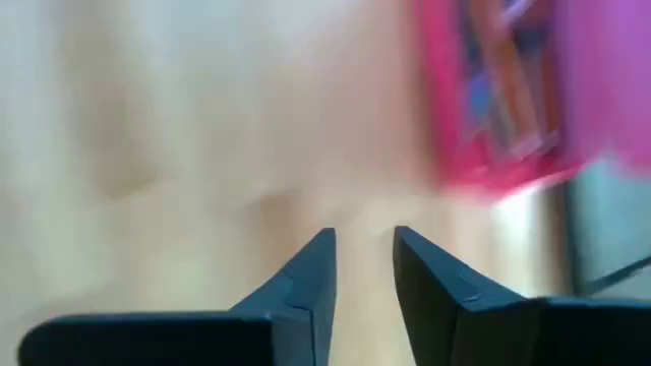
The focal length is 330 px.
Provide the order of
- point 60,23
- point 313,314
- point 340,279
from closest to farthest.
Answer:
point 313,314
point 60,23
point 340,279

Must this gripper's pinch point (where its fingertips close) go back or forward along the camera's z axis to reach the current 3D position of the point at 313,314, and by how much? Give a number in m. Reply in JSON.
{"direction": "back", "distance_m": 0.049}

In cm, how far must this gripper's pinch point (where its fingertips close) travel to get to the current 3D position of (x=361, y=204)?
12.7

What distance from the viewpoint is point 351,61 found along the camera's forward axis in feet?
0.75

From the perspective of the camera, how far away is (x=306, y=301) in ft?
0.20

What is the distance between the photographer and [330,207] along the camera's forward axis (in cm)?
22.6

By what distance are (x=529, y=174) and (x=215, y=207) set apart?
0.24m

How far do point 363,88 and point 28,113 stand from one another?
18.9 cm

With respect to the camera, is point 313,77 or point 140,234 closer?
point 140,234

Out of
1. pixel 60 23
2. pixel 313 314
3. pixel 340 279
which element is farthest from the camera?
pixel 340 279

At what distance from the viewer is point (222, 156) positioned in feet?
0.65

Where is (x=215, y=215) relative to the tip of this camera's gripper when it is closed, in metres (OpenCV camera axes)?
(-0.081, -0.001, 0.089)

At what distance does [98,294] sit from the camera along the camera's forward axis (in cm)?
17.6

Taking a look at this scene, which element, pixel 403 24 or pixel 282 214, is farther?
pixel 403 24

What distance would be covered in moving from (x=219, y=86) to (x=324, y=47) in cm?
7.5

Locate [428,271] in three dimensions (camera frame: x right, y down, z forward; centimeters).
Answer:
(2.1, 1.9, 7.2)

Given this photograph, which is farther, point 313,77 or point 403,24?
point 403,24

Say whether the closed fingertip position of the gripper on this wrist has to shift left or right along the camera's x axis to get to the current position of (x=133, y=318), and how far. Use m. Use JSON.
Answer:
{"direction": "left", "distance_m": 0.032}

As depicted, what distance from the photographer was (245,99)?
0.662ft

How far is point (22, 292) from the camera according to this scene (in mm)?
164

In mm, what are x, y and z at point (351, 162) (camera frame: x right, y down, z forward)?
(14, -16, 231)

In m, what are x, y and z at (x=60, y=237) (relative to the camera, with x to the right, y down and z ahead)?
(-0.140, 0.027, 0.169)

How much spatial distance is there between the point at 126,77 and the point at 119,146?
1.48 inches

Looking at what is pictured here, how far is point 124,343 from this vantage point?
36 mm

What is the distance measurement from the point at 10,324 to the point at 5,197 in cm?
6.3

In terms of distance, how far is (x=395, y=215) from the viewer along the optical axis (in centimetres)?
24.7

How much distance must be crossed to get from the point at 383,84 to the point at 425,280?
190 millimetres
